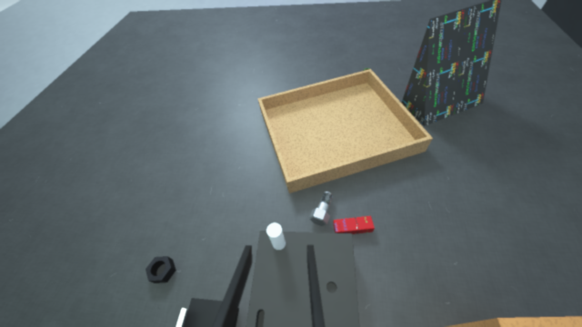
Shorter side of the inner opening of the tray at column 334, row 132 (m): 0.208
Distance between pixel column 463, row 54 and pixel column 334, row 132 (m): 0.260
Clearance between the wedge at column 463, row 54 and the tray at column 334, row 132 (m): 0.027
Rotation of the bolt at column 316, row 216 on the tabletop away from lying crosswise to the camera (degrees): 67
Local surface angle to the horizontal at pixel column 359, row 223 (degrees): 0
